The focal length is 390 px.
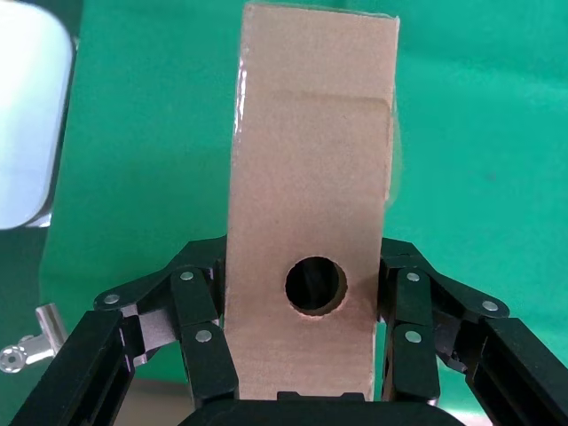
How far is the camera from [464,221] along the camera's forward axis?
42.3 cm

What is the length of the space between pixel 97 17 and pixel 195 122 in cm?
15.6

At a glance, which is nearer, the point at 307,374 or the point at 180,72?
the point at 307,374

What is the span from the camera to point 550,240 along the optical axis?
0.423 m

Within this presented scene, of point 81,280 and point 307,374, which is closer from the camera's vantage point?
point 307,374

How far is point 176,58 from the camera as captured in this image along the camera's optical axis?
1.362 feet

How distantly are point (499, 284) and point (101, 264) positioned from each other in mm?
430

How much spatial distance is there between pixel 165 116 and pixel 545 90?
414 mm

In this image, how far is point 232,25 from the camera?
415 millimetres

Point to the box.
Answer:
(312, 160)

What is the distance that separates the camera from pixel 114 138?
415mm

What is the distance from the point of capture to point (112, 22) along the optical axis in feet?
1.357

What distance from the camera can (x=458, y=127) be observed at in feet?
1.388

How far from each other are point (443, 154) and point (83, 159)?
15.32 inches

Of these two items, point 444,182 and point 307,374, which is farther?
point 444,182

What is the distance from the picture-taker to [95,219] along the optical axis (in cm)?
41.3

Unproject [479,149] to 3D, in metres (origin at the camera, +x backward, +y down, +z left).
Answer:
(-0.424, -0.069, -0.213)

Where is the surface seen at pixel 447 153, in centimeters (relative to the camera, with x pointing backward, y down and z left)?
(-42.3, -6.4, -17.8)
